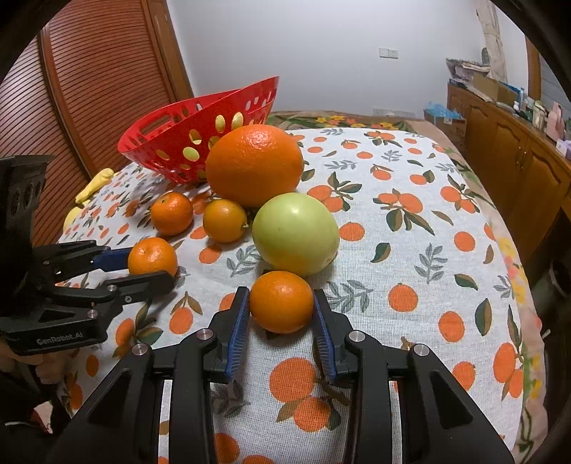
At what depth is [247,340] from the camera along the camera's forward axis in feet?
0.391

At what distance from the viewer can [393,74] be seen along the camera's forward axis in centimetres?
134.2

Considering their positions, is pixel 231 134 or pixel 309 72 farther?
pixel 309 72

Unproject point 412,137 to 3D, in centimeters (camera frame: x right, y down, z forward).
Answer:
(20.3, -15.2, 26.7)

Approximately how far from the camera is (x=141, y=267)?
5.41 inches

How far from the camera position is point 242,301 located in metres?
0.105

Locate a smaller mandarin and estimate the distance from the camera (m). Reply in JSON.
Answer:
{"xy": [281, 302], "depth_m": 0.103}

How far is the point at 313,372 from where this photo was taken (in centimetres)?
10.0

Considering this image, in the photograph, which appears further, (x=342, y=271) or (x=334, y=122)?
(x=334, y=122)

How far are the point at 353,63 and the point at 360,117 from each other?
87.3cm

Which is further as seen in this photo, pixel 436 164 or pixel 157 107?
pixel 157 107

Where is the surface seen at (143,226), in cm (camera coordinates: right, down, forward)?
(-16.4, -1.2, 23.0)

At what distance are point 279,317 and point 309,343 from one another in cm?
2.8

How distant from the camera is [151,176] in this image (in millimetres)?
342

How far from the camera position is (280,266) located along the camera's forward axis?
0.128 metres

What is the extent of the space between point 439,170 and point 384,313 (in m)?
0.194

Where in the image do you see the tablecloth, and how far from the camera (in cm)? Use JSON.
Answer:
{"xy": [410, 250], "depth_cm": 14.0}

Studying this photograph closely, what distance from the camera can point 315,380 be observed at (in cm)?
9.6

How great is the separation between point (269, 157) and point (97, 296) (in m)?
0.150
